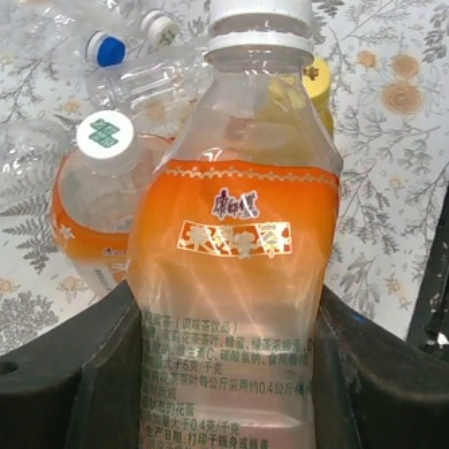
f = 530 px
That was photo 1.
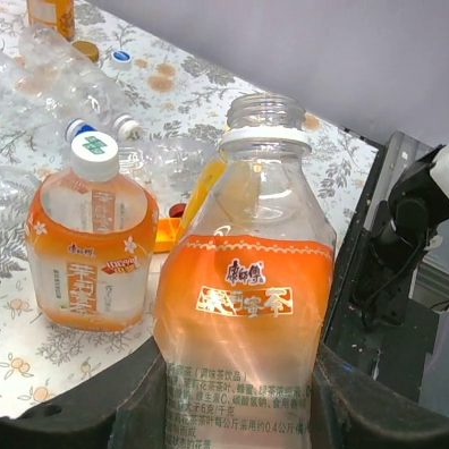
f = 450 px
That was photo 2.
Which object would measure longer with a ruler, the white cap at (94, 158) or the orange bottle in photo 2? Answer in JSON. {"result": "orange bottle"}
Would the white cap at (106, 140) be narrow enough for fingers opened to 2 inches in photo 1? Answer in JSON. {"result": true}
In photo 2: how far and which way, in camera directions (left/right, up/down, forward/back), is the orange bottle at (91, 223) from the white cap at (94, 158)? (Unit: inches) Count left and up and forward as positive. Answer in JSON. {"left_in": 0.4, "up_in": -1.5, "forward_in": 1.1}
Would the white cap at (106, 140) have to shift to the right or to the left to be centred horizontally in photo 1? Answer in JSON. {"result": "right"}
